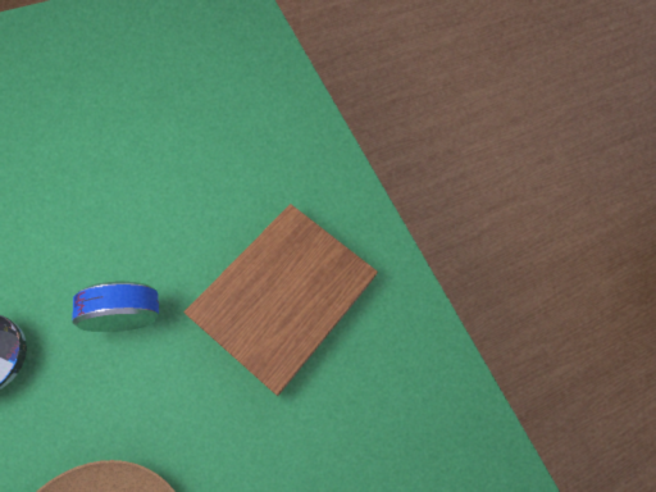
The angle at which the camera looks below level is 68°.
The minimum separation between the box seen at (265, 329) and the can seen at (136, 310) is 2.6cm.
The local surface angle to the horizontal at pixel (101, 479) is 28°.
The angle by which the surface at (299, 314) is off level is 0°.
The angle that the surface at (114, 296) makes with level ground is 17°.
